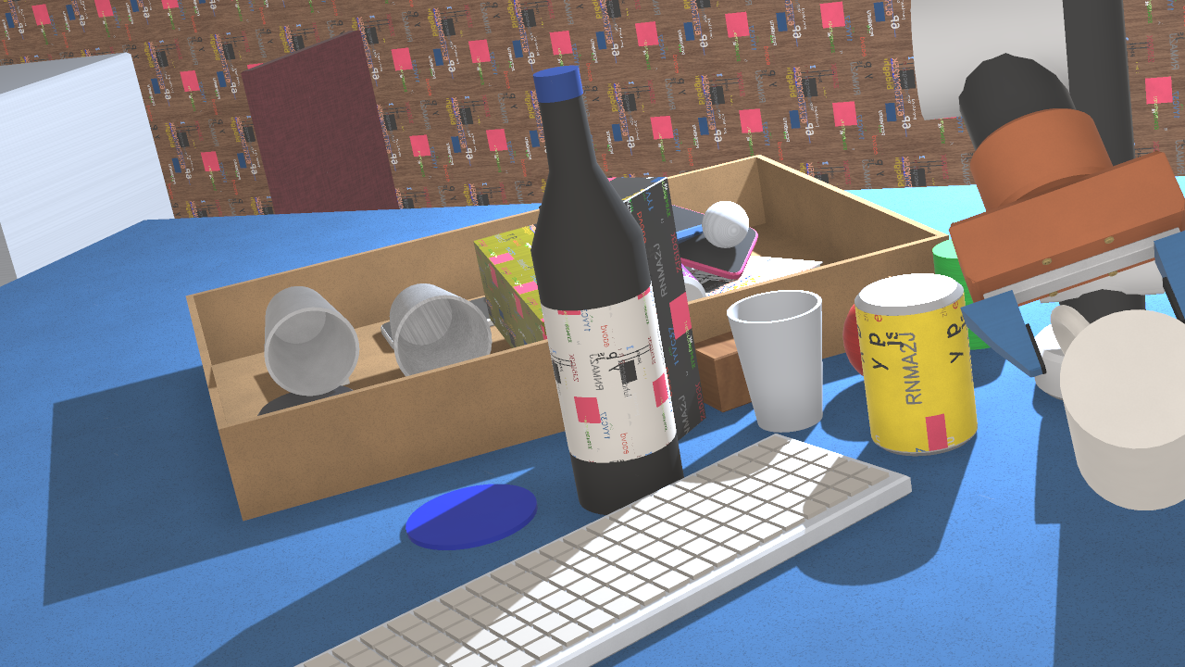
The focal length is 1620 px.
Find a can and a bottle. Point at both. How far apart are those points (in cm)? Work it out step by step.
Can: pixel (916, 364), depth: about 108.8 cm
Bottle: pixel (599, 315), depth: about 106.1 cm
Gap in the image plane: about 21.6 cm
Depth gap = 108.8 - 106.1 = 2.7 cm
Straight-line distance = sqrt(gap in the image plane^2 + depth gap^2) = sqrt(21.6^2 + 2.7^2) = 21.8 cm
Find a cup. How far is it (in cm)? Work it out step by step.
Position in the image: (781, 357)
Edge pixels: (774, 291), (775, 432)
Size in pixels = sqrt((775 - 774)^2 + (432 - 291)^2) = 141 px
Real size: about 10.7 cm
Depth = focal length * real size / size in pixels = 1620 * 10.7 / 141 = 122.9 cm
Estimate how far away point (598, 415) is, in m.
1.08
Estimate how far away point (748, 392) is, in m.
1.25
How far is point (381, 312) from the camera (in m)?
1.61
